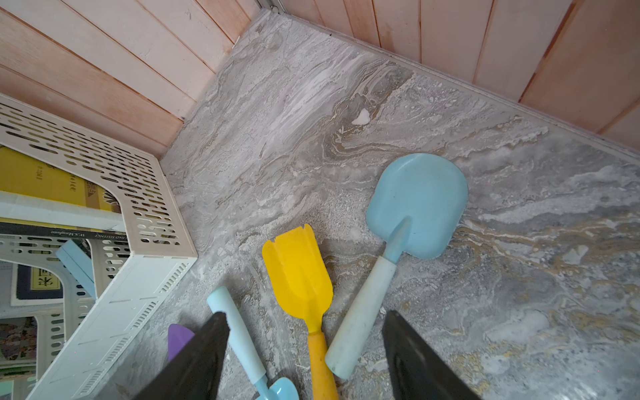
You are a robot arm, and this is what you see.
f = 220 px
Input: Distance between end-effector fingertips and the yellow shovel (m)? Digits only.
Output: 0.160
